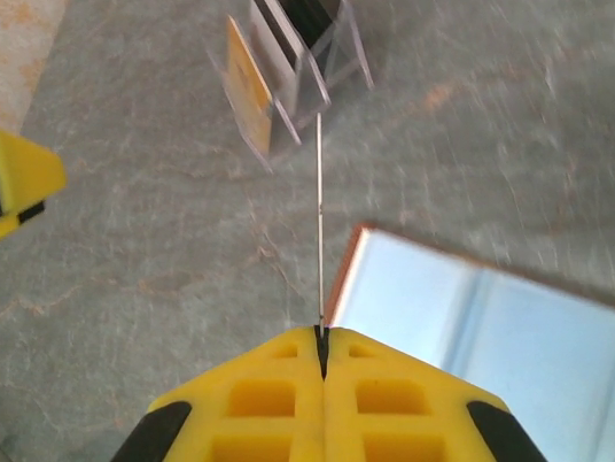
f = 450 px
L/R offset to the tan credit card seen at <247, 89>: left 5.6 cm
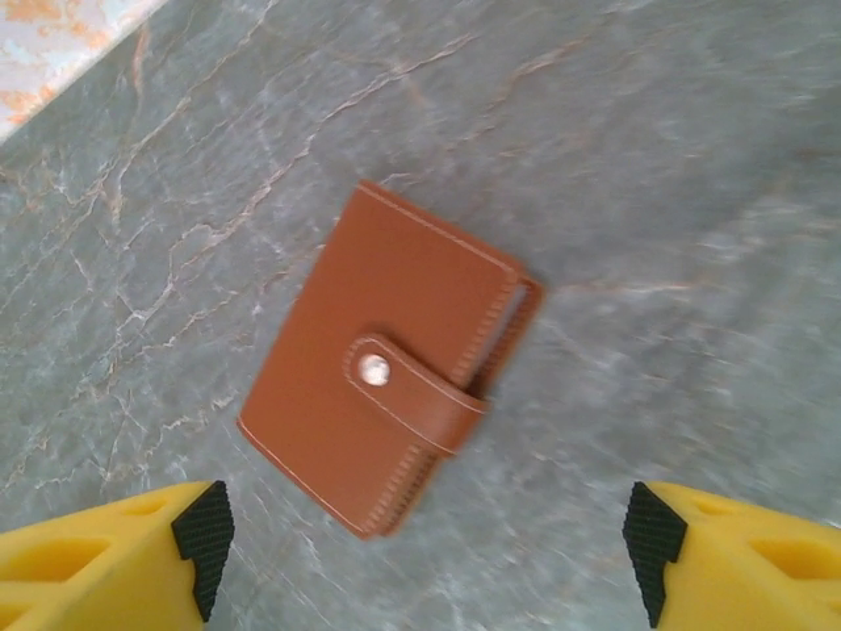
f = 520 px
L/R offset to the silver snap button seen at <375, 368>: left 1.7 cm
